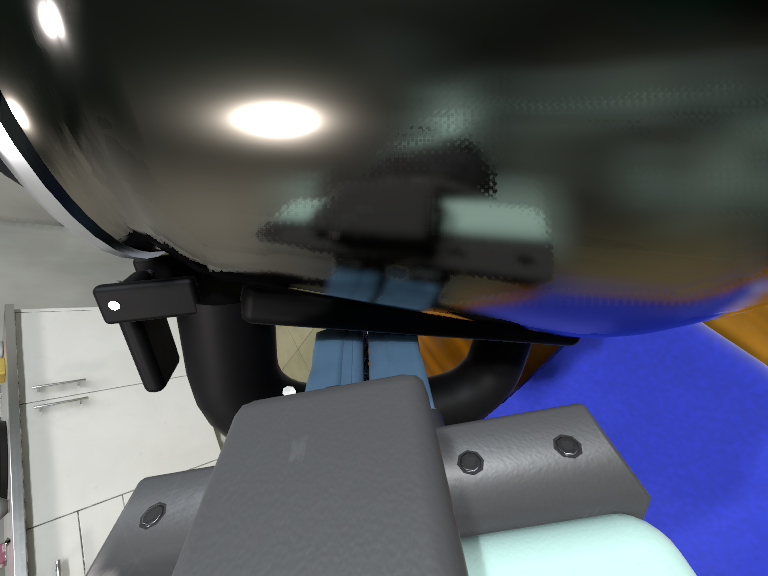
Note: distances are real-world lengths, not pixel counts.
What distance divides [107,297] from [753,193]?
0.129 metres

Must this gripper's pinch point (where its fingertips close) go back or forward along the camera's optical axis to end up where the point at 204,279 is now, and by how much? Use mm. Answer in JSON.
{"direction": "back", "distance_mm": 48}

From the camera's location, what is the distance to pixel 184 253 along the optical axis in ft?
0.215

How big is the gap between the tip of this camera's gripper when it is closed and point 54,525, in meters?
1.790

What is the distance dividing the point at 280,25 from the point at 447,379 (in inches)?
5.09

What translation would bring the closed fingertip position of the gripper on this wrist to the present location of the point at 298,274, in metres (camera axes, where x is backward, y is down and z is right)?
(0.090, -0.013, -0.010)

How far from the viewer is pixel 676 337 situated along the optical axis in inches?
6.20

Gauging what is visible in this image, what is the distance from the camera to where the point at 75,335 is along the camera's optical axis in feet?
5.535

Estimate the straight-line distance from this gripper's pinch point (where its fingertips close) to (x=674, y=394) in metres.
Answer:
0.148

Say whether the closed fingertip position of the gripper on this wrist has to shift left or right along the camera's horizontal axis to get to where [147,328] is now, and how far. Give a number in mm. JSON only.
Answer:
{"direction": "left", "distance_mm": 64}

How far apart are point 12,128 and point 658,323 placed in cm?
12.0

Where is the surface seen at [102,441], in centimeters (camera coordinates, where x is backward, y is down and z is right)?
(-146.4, 65.6, -120.4)

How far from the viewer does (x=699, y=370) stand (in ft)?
0.502

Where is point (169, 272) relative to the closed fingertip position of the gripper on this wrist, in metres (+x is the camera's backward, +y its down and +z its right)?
(0.047, -0.015, -0.063)

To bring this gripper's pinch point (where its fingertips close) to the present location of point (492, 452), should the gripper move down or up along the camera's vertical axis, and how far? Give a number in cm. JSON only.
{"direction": "down", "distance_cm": 2.0}

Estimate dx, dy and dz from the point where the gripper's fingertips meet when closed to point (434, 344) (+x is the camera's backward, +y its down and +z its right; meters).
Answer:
(-0.098, 0.032, 0.044)

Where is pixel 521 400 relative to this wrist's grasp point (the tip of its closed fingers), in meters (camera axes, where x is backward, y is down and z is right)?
(-0.047, 0.057, 0.089)

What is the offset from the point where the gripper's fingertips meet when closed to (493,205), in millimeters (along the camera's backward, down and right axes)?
(108, -22, 22)

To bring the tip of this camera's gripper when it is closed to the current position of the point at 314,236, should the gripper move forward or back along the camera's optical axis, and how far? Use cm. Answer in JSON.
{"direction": "back", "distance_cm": 10.1}

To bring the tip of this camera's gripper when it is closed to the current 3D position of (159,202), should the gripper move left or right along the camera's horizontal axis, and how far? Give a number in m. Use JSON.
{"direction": "left", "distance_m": 0.029}
